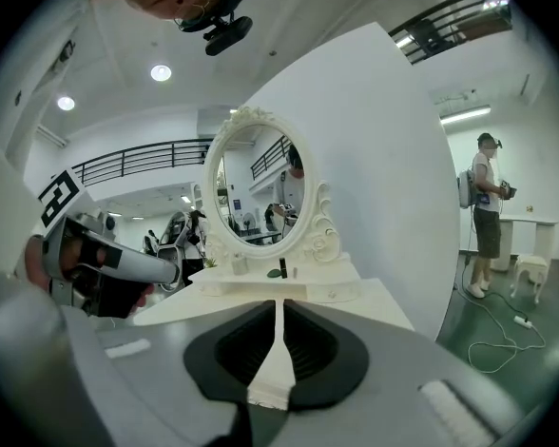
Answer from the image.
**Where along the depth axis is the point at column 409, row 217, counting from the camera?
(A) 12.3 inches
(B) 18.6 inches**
(B)

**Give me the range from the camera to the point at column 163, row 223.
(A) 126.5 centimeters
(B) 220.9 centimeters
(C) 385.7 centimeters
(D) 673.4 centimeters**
(C)

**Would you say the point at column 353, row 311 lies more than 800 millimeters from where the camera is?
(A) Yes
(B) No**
(B)

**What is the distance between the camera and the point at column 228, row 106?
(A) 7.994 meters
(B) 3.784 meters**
(B)

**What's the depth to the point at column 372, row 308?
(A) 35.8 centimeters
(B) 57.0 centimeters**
(A)

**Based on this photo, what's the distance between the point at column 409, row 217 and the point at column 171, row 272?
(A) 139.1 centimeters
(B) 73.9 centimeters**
(B)

